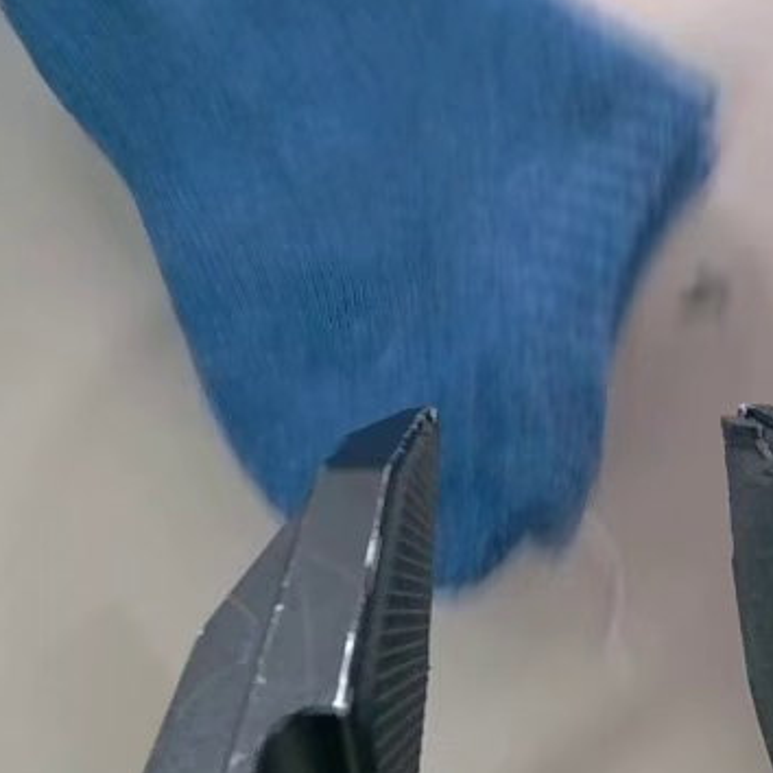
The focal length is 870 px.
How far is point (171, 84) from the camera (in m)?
0.149
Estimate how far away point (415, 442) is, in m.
0.087
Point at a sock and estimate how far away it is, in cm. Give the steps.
Location: (337, 156)
Endpoints: (149, 237), (584, 9)
Span in pixels = sqrt((584 - 149)^2 + (237 - 9)^2) = 491 px
Actual span: about 8.1 cm
Depth = focal length * actual span / span in pixels = 870 * 8.1 / 491 = 14.4 cm
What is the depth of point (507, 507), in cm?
11.9
